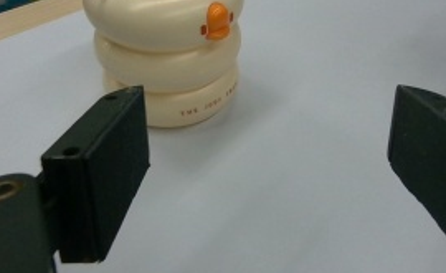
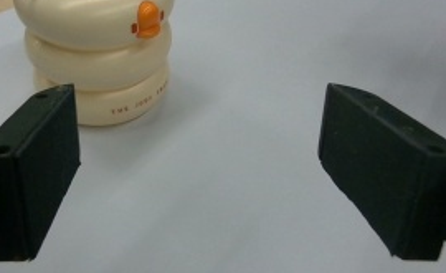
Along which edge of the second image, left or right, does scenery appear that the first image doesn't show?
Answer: right
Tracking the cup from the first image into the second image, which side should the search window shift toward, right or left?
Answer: left
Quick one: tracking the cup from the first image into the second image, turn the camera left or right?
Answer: left
